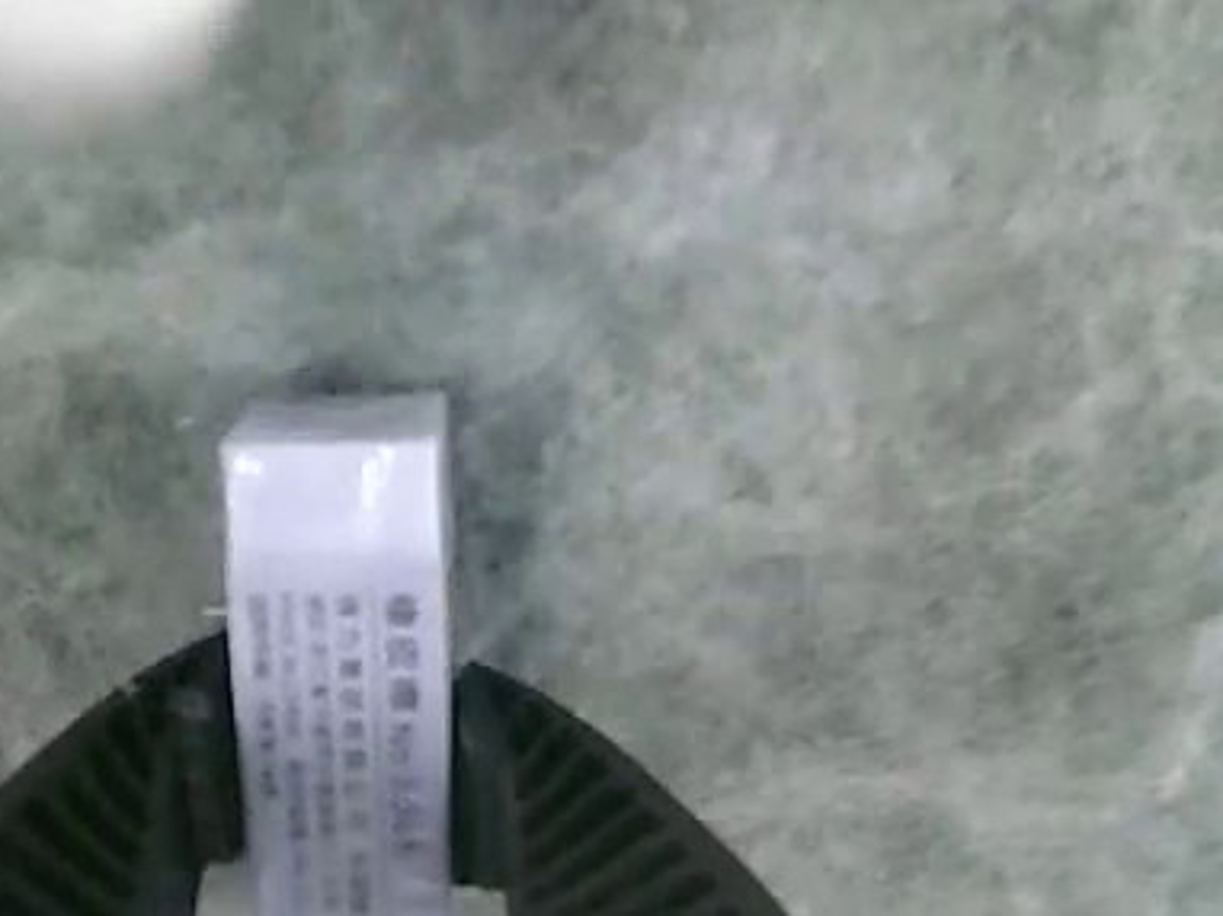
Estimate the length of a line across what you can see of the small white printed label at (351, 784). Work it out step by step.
Real size ≈ 1.6 cm
Endpoints: (243, 788), (445, 782)
Apparent size = √((445 - 243)² + (788 - 782)²) = 202 px
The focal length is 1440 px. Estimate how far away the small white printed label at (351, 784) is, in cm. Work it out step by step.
Distance = focal length · real size / apparent size = 1440 · 1.6 / 202 = 11.4 cm
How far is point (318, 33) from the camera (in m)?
0.113
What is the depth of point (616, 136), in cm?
11.7
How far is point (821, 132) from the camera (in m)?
0.118
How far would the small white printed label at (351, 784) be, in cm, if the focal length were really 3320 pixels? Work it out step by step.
Distance = focal length · real size / apparent size = 3320 · 1.6 / 202 = 26.3 cm
